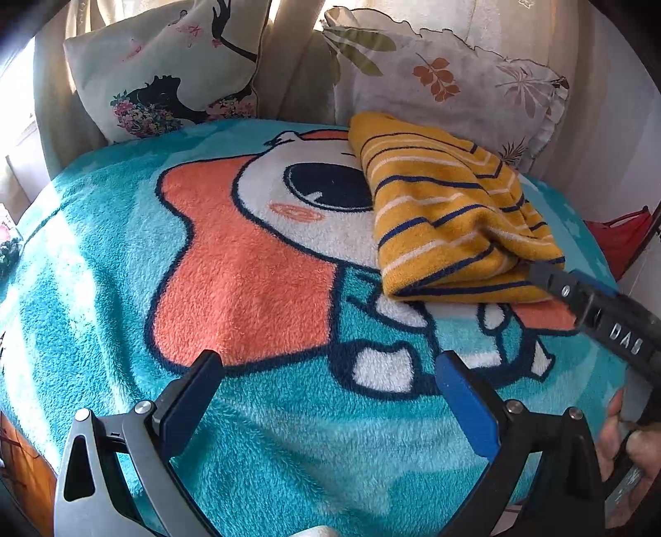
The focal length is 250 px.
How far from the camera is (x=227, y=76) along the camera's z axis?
0.261 m

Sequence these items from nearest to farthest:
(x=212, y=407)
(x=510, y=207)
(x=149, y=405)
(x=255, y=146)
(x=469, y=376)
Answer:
(x=149, y=405)
(x=469, y=376)
(x=212, y=407)
(x=510, y=207)
(x=255, y=146)

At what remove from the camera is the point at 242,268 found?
0.179 m

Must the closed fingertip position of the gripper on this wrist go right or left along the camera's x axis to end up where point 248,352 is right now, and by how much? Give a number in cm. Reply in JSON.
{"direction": "left", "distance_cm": 4.8}

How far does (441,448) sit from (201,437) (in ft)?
0.445

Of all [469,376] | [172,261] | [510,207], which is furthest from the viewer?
[510,207]

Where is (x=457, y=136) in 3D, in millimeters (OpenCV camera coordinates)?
(232, -254, 362)

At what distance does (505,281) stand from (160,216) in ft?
1.086

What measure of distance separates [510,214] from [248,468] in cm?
30.1

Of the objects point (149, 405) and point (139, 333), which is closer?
point (149, 405)

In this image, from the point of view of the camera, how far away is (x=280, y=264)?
187mm

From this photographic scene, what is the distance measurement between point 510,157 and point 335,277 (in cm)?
50.1

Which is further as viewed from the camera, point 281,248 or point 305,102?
point 305,102

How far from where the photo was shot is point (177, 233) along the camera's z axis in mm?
197

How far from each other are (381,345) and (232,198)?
191 millimetres

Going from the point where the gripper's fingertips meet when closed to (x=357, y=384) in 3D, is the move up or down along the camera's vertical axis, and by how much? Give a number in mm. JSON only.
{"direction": "down", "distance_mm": 29}

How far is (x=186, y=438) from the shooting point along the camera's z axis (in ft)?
0.220

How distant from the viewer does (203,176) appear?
0.252 meters

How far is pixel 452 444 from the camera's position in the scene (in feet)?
0.385

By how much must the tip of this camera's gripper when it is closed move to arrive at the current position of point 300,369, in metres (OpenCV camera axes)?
(-0.017, 0.020, 0.012)

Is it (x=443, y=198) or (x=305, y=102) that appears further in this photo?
(x=305, y=102)

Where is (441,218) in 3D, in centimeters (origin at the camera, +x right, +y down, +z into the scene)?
(8.9, -4.7, 18.4)

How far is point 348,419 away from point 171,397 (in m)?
0.096

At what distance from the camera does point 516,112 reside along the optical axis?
292 mm

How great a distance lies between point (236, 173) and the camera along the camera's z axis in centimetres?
25.8

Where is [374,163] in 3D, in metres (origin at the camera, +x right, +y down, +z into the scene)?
(0.041, -0.103, 0.211)

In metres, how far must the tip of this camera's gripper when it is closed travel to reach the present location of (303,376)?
0.029
